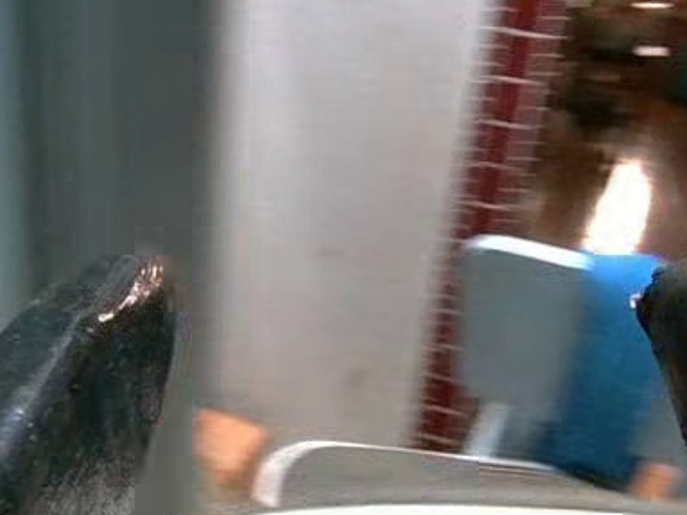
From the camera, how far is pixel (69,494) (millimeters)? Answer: 69 mm
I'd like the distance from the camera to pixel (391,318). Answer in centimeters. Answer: 96.0 cm
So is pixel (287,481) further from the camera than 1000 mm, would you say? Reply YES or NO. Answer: NO
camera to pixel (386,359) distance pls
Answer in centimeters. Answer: 98.9 cm
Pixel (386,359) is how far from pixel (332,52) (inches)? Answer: 16.3 in
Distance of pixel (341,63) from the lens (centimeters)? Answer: 85.4 cm
